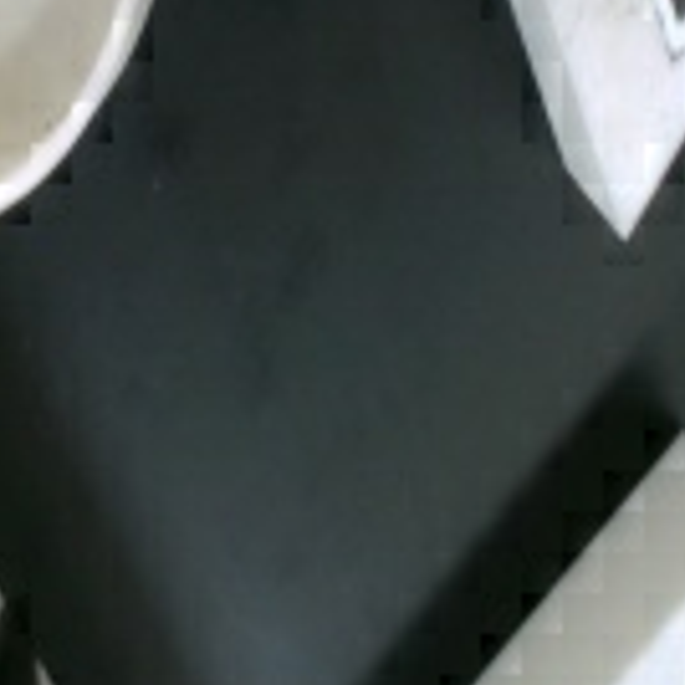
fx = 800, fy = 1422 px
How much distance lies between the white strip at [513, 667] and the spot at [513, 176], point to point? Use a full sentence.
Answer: The estimated distance from the spot at [513, 176] to the white strip at [513, 667] is 7.1 centimeters.
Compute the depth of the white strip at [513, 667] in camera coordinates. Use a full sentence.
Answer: From where the picture was taken, the white strip at [513, 667] is about 21.1 centimeters away.
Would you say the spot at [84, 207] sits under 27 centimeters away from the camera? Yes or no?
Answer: yes
